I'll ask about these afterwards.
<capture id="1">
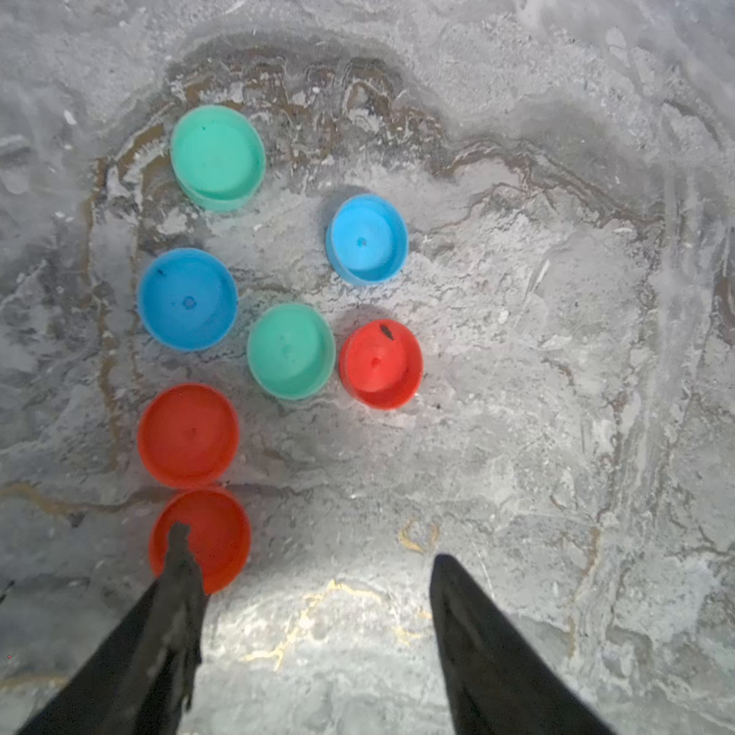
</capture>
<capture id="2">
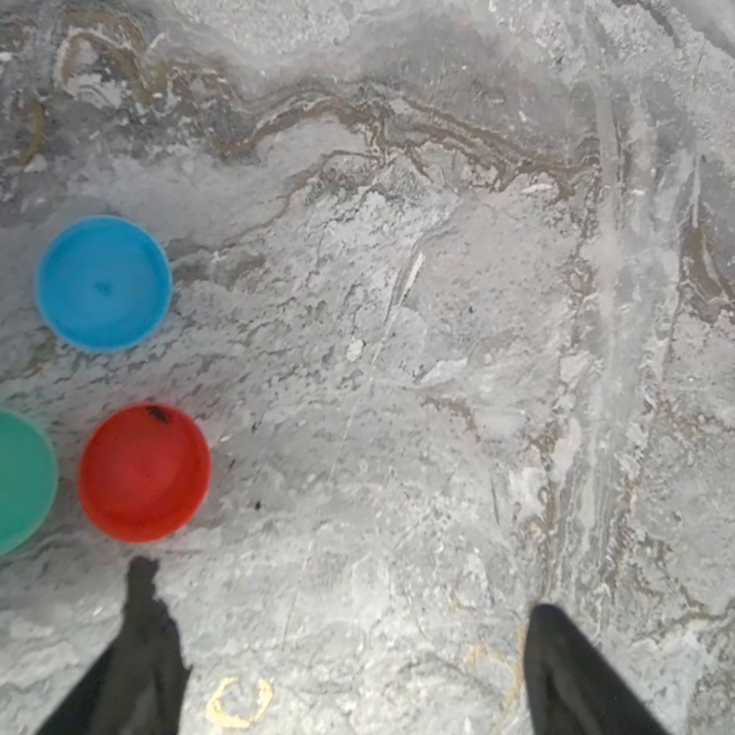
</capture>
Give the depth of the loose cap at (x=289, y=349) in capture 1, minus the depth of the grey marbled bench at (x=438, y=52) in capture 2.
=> -1.9 inches
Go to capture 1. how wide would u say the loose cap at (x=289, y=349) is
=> 1.1 inches
